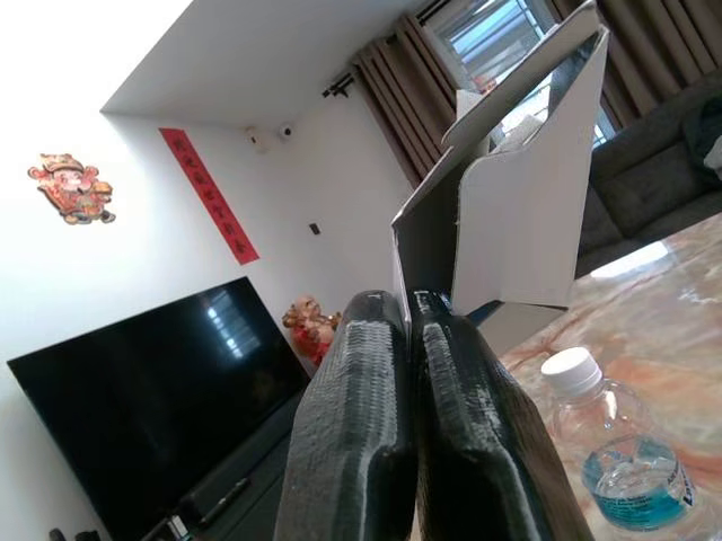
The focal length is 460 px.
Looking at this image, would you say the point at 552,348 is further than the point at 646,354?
Yes

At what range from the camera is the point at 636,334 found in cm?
53.9

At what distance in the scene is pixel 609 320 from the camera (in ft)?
2.04

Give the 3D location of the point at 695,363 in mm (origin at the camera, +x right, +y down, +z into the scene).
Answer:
(307, 86, 423)

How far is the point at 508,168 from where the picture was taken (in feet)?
0.32

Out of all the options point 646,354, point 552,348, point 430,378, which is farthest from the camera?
point 552,348

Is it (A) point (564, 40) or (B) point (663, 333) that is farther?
(B) point (663, 333)

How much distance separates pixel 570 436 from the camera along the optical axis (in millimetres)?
256

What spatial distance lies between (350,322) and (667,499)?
10.43 inches

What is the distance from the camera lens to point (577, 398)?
0.26m

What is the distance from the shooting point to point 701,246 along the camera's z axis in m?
0.70

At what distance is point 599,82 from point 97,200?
6.335 feet

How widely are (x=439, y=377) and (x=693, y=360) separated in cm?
47.7

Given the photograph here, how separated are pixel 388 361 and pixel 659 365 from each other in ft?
1.60

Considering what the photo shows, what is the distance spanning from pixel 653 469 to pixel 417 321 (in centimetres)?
24.8

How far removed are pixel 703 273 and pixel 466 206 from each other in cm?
65.9

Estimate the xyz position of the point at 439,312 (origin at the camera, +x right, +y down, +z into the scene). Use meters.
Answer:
(0.013, 0.007, 0.079)

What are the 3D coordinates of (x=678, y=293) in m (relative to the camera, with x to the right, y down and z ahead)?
(0.403, 0.030, 0.584)

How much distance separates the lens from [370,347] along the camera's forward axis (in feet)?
0.23

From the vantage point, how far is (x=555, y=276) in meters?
0.11

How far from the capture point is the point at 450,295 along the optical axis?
0.10 m

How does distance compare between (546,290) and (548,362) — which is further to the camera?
(548,362)

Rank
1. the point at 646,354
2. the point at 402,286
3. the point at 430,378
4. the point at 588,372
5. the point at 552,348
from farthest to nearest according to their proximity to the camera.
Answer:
the point at 552,348
the point at 646,354
the point at 588,372
the point at 402,286
the point at 430,378
